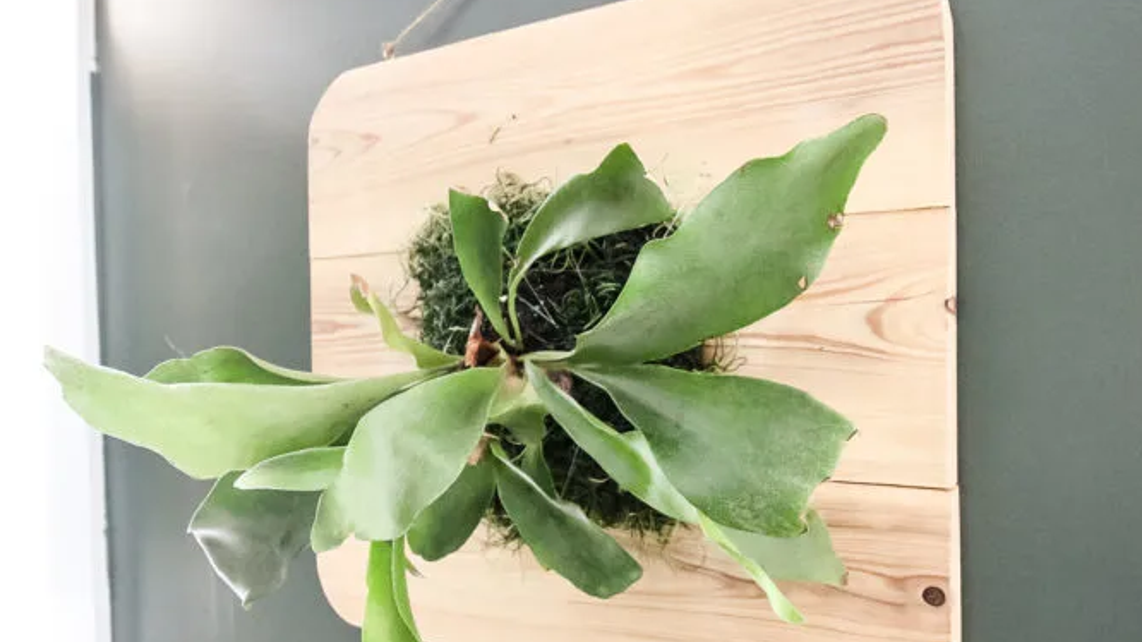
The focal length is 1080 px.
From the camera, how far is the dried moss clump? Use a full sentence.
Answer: Measured from the camera, the dried moss clump is 56.7 cm away.
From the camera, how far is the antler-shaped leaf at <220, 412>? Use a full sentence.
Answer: Measured from the camera, the antler-shaped leaf at <220, 412> is 45.0 cm away.
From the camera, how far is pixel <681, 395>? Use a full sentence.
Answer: Measured from the camera, pixel <681, 395> is 47.4 cm away.
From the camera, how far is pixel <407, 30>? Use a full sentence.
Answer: Measured from the camera, pixel <407, 30> is 80.8 cm away.
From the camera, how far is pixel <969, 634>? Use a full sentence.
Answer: Measured from the camera, pixel <969, 634> is 60.7 cm away.
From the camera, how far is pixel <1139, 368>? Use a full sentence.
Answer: Measured from the camera, pixel <1139, 368> is 56.4 cm away.
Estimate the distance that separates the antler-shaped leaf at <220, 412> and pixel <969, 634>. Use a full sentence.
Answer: In the real scene, the antler-shaped leaf at <220, 412> and pixel <969, 634> are separated by 41.8 cm, point to point.
